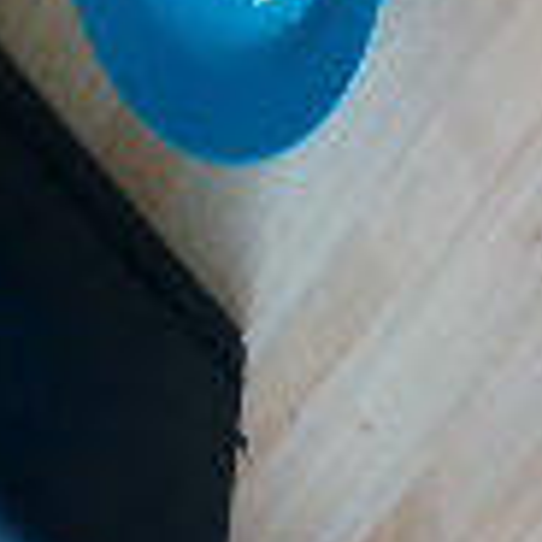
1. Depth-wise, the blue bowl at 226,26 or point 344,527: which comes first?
the blue bowl at 226,26
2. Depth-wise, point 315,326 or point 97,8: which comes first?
point 97,8
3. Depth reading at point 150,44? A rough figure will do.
0.30 meters
